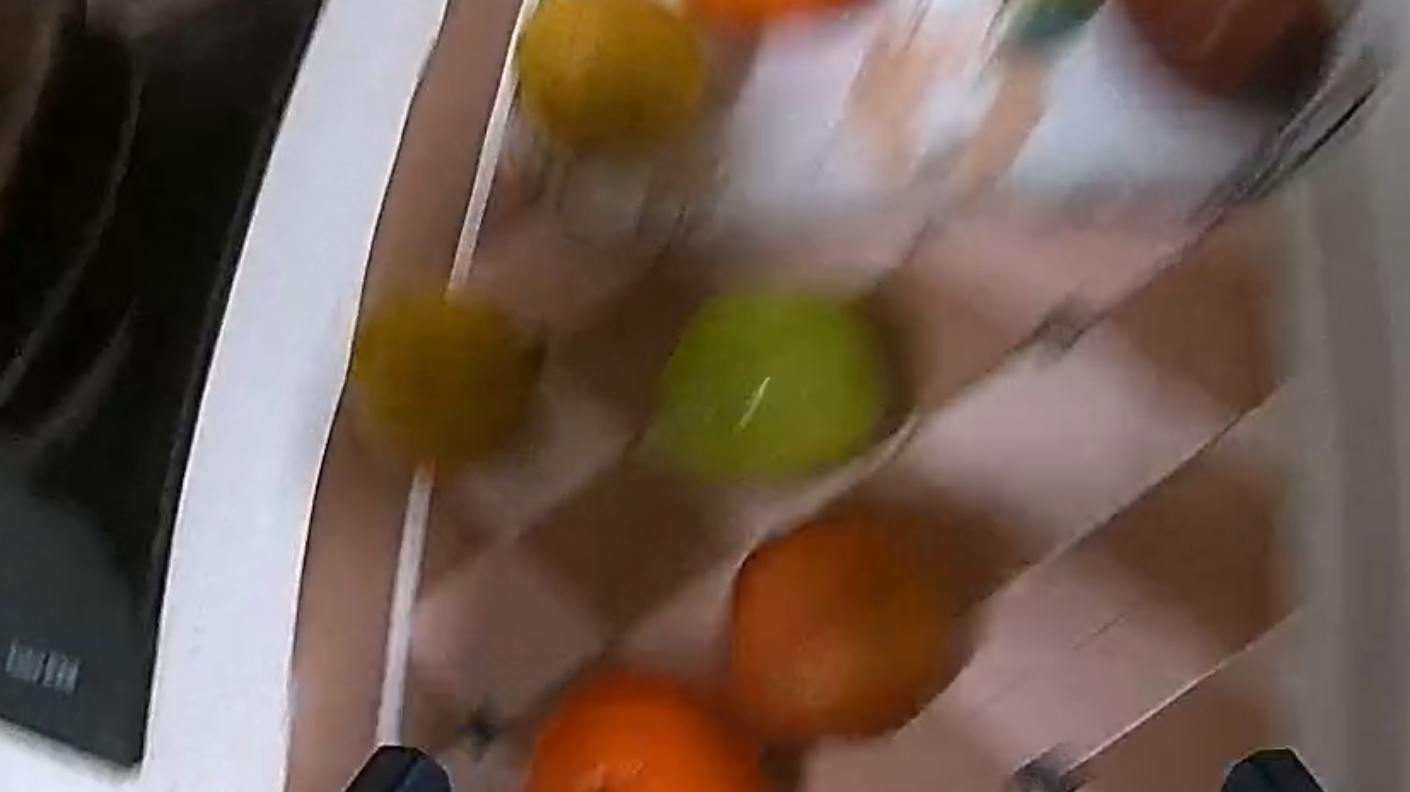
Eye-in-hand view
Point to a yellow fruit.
(453, 376)
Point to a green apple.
(775, 383)
